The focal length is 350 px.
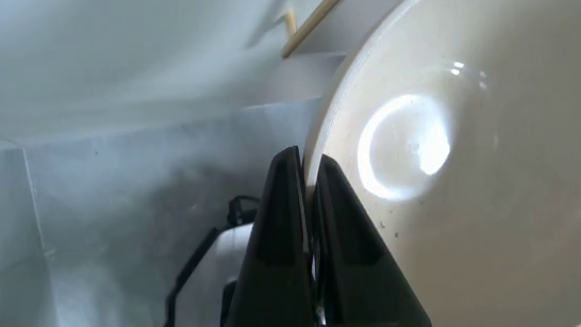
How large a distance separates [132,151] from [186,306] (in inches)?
15.42

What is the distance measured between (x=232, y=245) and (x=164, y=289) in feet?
0.973

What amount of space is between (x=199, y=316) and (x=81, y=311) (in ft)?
1.089

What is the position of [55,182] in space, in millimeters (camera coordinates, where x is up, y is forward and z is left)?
(-42, 735, 515)

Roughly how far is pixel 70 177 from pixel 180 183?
237 mm

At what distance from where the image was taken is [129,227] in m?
0.782

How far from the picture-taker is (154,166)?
81.5cm

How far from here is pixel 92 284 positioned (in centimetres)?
73.9

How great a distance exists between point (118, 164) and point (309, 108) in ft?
1.691

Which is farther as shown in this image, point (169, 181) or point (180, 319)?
point (169, 181)

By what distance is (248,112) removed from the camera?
91.7cm

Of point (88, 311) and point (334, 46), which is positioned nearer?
point (334, 46)

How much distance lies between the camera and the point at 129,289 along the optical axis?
0.767 m

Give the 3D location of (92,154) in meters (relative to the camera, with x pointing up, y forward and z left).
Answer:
(0.019, 0.766, 0.450)

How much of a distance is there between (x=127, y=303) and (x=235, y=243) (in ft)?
1.152

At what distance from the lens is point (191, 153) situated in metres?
0.851

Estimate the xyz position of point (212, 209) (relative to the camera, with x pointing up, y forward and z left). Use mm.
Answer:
(-114, 856, 196)

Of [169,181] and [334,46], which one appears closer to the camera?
[334,46]

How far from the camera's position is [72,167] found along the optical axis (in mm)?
750

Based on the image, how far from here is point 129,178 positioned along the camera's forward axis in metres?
0.792

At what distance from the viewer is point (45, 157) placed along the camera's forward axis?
732mm
